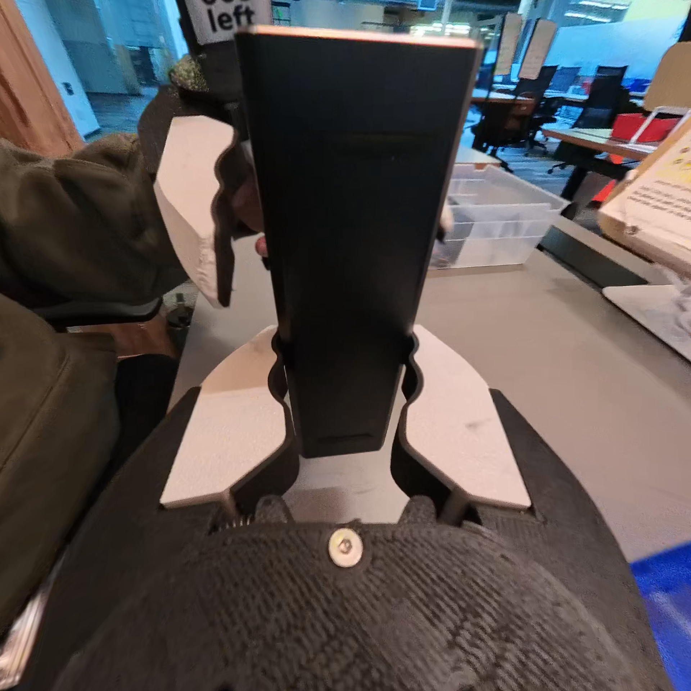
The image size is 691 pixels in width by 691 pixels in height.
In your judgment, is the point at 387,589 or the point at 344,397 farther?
the point at 344,397

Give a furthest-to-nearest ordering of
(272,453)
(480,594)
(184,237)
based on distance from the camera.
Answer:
(184,237), (272,453), (480,594)

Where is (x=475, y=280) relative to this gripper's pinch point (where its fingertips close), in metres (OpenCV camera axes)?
(0.201, -0.092, 0.303)

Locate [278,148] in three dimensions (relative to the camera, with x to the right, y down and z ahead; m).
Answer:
(-0.015, -0.045, 0.067)

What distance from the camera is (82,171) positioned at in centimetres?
20.3

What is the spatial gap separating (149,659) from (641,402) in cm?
41.4

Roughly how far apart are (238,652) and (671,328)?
555mm

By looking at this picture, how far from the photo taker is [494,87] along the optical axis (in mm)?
3087

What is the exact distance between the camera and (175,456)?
0.228 feet

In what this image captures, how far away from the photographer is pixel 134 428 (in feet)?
0.971

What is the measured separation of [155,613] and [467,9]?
7.862 metres

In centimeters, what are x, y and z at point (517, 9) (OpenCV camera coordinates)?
(288.9, -563.6, 486.3)

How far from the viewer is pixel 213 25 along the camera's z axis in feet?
0.460

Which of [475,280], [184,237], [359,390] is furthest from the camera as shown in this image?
[475,280]

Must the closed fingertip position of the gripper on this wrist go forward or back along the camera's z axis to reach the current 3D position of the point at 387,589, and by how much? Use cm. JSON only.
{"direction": "back", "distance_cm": 9.9}

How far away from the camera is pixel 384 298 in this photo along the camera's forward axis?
0.097 metres

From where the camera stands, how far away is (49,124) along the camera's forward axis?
1.949ft

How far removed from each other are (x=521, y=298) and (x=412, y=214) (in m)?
0.413

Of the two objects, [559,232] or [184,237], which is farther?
[559,232]

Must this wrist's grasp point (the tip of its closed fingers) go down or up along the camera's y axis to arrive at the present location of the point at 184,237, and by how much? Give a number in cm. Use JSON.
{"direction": "up", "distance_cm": 2.8}

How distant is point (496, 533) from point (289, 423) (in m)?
0.052

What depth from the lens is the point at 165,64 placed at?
4.387m

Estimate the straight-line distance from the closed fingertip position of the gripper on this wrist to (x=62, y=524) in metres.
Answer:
0.259

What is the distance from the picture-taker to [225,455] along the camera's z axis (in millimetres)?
69

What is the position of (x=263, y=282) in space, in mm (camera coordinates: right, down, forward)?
(-116, -89, 411)

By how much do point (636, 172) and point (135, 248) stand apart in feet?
1.861

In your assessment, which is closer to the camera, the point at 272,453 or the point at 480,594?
the point at 480,594
